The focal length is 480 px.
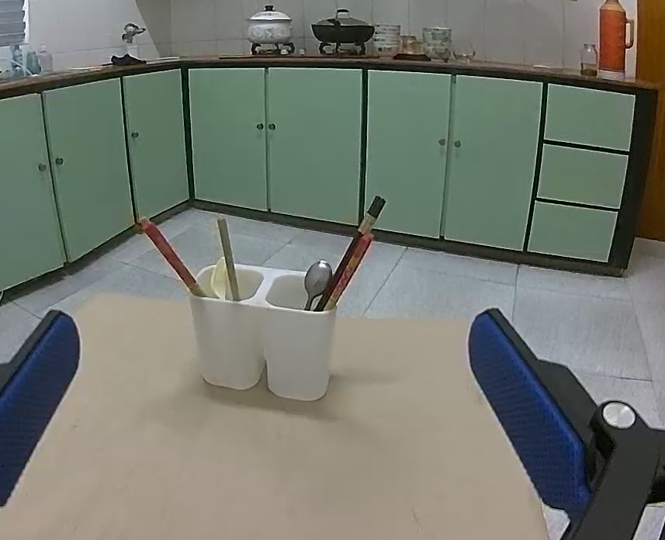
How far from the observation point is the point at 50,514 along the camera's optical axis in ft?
1.091

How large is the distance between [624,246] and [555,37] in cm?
102.6

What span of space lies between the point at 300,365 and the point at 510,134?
1540 mm

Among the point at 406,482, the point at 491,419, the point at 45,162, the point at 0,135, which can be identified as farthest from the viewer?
the point at 45,162

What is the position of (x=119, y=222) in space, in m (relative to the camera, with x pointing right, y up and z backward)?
(-0.941, 0.191, -1.952)

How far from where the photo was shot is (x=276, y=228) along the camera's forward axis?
2.254m

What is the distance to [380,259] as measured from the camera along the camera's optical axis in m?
1.984

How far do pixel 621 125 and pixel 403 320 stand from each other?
4.726ft

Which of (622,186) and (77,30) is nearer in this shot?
(622,186)

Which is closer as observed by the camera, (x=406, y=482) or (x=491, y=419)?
(x=406, y=482)

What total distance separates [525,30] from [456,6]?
1.196 ft

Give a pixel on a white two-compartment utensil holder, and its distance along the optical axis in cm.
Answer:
(266, 344), 48.5 cm

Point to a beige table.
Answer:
(266, 515)

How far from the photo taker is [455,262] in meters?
1.958

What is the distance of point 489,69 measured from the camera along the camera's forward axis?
1.628 meters

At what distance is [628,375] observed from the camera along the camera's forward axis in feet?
4.098

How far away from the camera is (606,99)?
1494 mm

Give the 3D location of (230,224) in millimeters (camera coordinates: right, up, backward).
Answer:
(-496, 218, -2287)

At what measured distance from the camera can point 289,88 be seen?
77.66 inches
